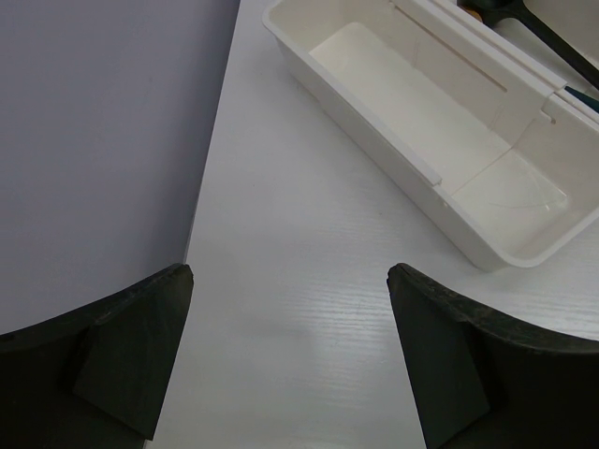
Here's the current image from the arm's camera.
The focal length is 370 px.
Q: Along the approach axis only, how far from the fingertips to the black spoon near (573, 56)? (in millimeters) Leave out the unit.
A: 187
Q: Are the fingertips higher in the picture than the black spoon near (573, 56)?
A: no
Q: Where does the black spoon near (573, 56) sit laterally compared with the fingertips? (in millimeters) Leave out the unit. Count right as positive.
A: 208
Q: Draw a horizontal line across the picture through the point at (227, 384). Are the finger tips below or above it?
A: above
